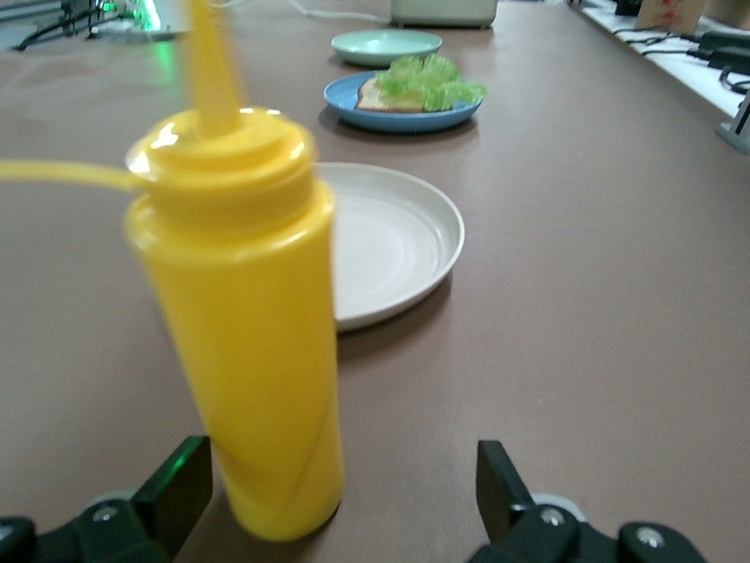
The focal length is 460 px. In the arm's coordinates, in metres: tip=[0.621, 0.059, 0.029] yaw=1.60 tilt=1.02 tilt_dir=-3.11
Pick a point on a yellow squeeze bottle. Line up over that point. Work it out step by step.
Yellow squeeze bottle: pixel (227, 225)
Spot straight below the gripper: (348, 448)
Offset right in the picture ≈ -0.017 m
Offset up in the picture ≈ -0.013 m (measured in the arm's xy plane; from this camera angle, the point appears above the landing spot)
Picture right, in the arm's axes = (cos(yaw), sin(yaw)) = (cos(1.60), sin(1.60)) = (-0.029, 1.000)
Picture up, in the arm's axes = (-sin(yaw), cos(yaw)) = (-1.000, -0.029)
Move = offset right × picture right + offset up × picture up = -0.017 × (-0.029, 1.000) + (-0.013) × (-1.000, -0.029) = (0.013, -0.017) m
Goal = tip + move = (0.621, 0.059) + (0.013, -0.017) = (0.634, 0.042) m
Distance to move = √(0.013² + (-0.017)²) = 0.021 m
Lined up already (within 0.02 m)? 0.021 ≥ 0.02, so no
